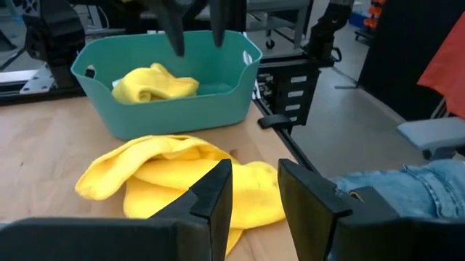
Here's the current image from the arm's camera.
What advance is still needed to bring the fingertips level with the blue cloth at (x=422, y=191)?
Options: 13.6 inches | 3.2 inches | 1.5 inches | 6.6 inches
6.6 inches
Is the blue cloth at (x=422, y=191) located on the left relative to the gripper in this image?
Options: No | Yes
No
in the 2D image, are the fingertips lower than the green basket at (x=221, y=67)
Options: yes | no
yes
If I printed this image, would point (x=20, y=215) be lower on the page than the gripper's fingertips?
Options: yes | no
yes
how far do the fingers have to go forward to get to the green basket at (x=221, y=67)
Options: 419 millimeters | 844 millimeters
419 millimeters
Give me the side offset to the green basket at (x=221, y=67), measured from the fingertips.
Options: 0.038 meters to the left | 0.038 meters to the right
0.038 meters to the left
